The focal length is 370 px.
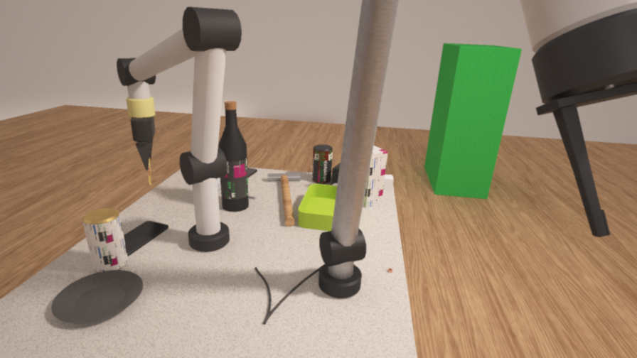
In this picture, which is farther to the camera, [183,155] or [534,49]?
[183,155]

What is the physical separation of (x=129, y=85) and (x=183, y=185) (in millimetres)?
345

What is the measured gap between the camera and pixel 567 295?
2.025 metres

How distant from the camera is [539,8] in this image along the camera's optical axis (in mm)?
248

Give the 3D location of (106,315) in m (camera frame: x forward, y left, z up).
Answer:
(0.644, 0.368, -0.236)

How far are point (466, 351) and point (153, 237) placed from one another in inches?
56.47

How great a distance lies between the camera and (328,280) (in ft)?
2.368

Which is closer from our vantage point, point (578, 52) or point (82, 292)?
point (578, 52)

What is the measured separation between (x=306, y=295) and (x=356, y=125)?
0.358 meters

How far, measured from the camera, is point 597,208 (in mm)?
243

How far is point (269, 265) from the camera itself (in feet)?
2.684

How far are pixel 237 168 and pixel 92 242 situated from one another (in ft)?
1.253

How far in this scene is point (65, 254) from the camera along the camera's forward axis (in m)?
0.825

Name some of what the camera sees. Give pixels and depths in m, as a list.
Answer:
- can (322,163): 1.226 m
- bottle (235,163): 0.992 m
- tray (318,204): 1.105 m

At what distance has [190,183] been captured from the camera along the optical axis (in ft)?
2.614

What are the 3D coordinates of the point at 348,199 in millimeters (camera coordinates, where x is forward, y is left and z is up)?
(644, -52, -35)

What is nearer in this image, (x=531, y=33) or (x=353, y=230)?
(x=531, y=33)

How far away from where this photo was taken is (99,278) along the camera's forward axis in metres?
0.736
